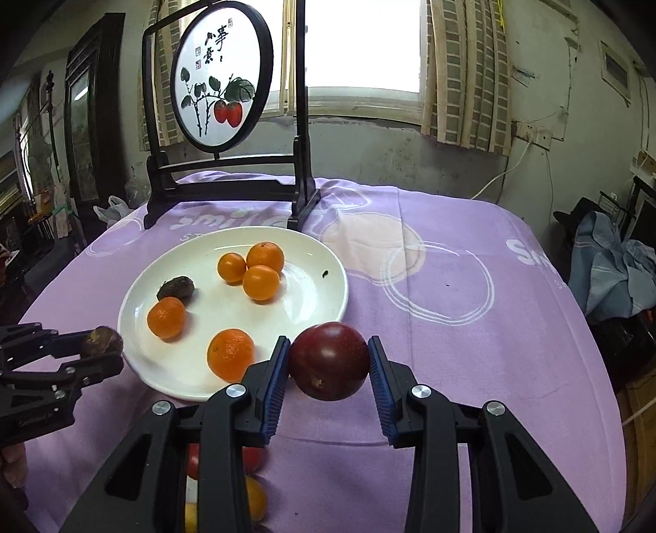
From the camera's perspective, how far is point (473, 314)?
0.243 m

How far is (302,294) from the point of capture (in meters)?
0.277

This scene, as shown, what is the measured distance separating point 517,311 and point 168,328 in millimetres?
378

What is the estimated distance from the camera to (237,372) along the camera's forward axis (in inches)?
6.87

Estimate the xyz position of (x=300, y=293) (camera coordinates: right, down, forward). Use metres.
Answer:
(-0.030, 0.030, 0.278)

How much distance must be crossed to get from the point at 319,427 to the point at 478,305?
8.39 inches

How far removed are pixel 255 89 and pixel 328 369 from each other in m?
0.372

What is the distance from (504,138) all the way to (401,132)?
0.396m

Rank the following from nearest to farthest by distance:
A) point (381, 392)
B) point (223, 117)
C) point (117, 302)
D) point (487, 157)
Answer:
1. point (381, 392)
2. point (117, 302)
3. point (223, 117)
4. point (487, 157)

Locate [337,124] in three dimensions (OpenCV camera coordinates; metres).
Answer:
(0.038, -0.561, 0.896)

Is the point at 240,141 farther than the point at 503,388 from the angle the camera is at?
Yes

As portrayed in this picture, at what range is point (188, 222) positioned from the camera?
1.411 ft

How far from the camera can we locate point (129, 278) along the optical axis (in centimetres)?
30.1

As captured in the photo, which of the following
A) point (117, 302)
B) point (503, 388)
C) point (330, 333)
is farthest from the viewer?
point (117, 302)

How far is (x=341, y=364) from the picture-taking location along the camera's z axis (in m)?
0.100

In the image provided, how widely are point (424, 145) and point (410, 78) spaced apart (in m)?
0.296

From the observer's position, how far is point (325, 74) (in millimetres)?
834

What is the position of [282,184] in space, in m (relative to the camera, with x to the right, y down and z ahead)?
(-0.079, -0.144, 0.427)

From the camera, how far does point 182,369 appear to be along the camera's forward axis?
192 mm

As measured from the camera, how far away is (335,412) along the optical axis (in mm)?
176

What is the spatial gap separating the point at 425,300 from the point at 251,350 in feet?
0.618

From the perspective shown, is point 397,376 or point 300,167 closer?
point 397,376

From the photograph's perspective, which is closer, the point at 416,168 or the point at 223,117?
the point at 223,117
